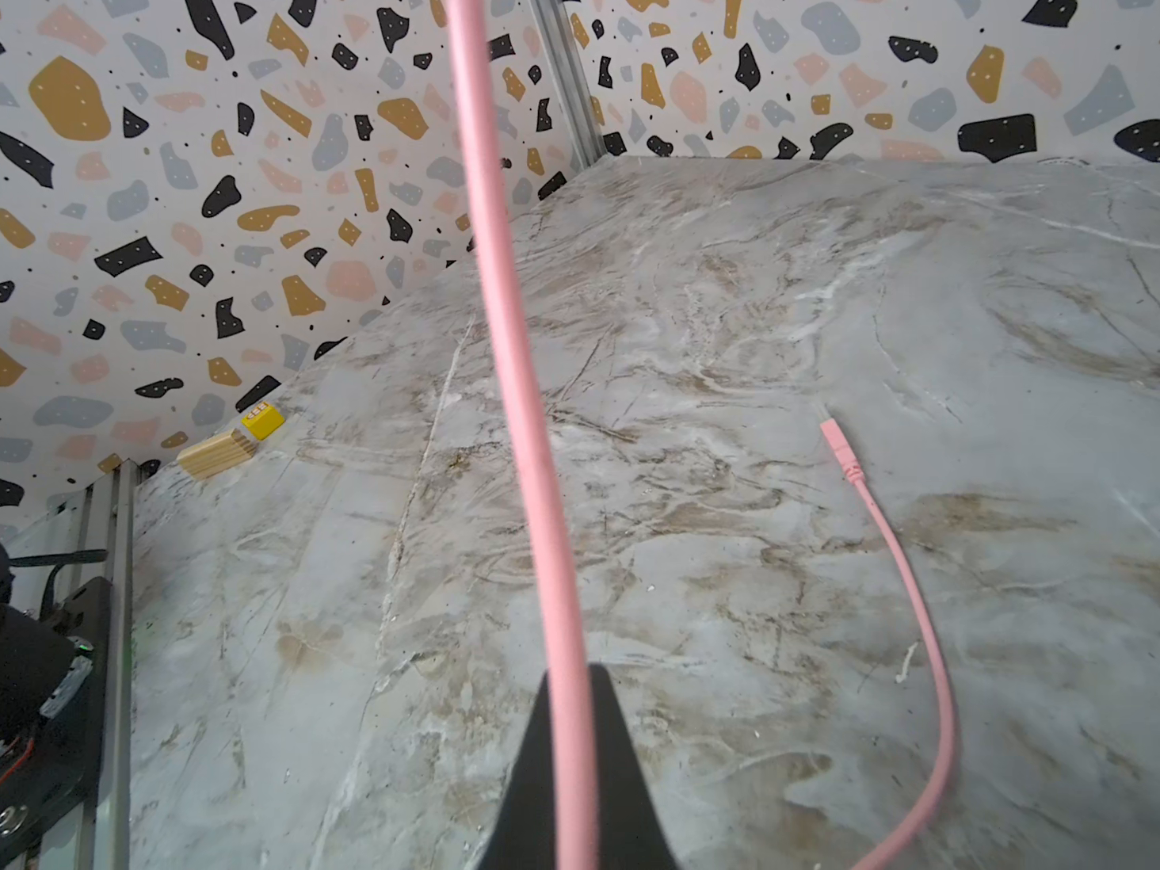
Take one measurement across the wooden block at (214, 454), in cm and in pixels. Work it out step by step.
Physical size ≈ 6.7 cm
Endpoints: (184, 469), (250, 437)
Size in pixels = √((250 - 184)² + (469 - 437)²) = 73 px
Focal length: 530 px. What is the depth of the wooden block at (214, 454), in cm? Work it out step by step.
Distance from the camera = focal length × physical size / size in pixels = 530 × 6.7 / 73 = 48.6 cm
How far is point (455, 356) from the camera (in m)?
0.515
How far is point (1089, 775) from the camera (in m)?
0.170
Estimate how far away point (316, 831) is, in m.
0.242
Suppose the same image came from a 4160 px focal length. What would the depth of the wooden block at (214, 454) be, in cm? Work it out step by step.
Distance from the camera = focal length × physical size / size in pixels = 4160 × 6.7 / 73 = 381.8 cm
